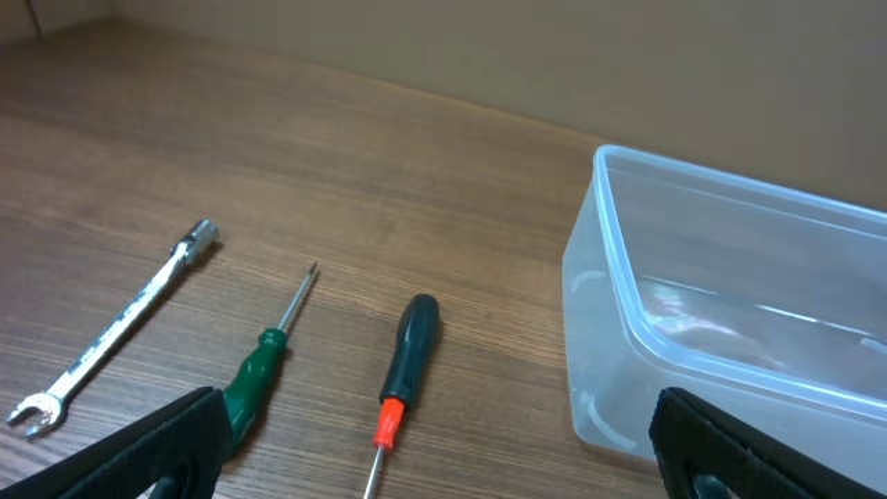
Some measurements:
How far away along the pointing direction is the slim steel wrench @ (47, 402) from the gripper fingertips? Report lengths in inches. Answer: 3 in
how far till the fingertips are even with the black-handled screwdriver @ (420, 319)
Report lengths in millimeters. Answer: 153 mm
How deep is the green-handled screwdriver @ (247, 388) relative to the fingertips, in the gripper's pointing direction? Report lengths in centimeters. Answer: 10 cm
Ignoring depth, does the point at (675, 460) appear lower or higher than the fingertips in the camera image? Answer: lower
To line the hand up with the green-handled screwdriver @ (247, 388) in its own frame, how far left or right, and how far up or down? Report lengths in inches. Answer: left: 4 in, then down: 3 in
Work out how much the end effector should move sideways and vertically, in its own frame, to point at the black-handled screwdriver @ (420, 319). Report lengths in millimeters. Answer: left: 14 mm, then down: 83 mm
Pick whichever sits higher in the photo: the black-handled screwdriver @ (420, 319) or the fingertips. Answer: the black-handled screwdriver @ (420, 319)
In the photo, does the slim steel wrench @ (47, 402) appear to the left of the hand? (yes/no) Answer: yes
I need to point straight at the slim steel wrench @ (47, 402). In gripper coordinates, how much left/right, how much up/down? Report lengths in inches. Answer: left: 7 in, then down: 3 in
